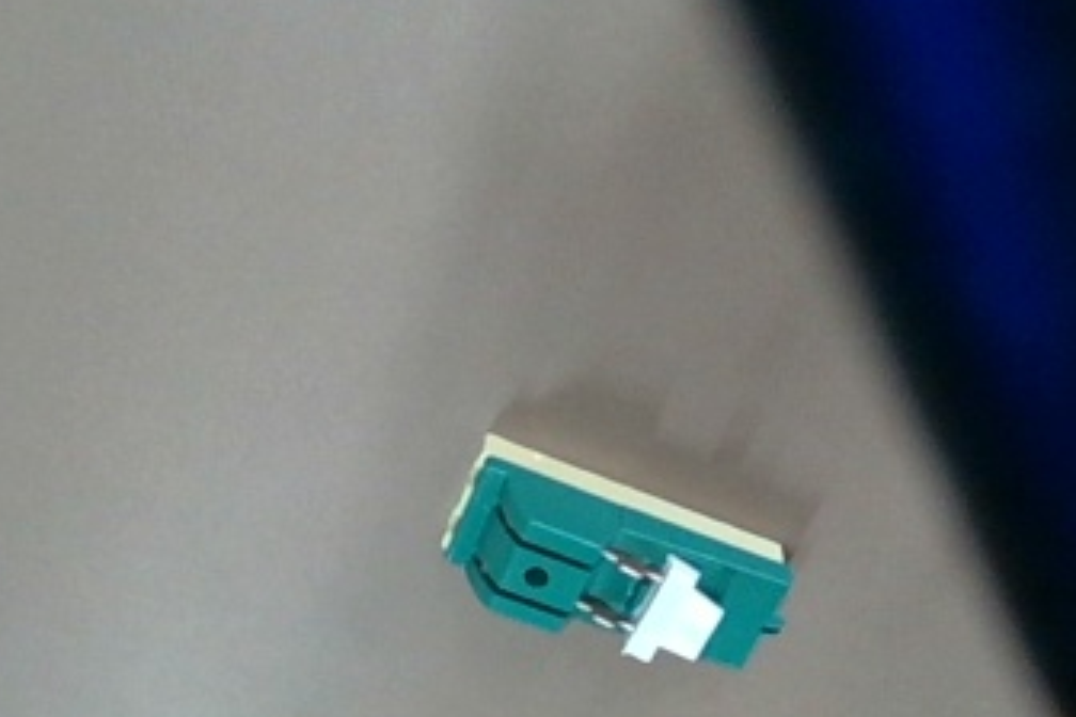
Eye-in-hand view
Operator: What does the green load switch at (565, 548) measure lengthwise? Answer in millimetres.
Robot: It comes to about 123 mm.
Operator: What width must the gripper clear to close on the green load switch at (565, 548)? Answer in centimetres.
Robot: I'd estimate 5.0 cm.
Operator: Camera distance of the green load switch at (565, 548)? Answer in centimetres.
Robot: Around 41.4 cm.
